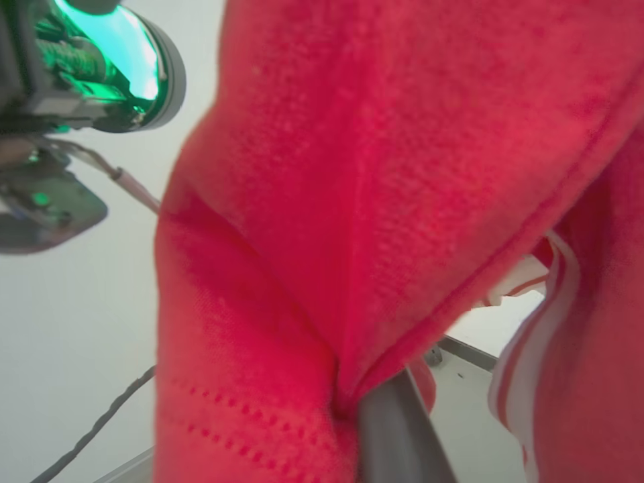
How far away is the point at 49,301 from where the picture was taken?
513mm

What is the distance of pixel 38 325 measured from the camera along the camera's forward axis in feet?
1.654

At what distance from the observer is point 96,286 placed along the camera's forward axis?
0.551m

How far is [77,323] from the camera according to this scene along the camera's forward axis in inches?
21.16

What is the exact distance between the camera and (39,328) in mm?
505

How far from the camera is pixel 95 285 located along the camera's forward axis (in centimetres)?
55.0

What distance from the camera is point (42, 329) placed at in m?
0.509

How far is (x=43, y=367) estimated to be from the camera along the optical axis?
511mm
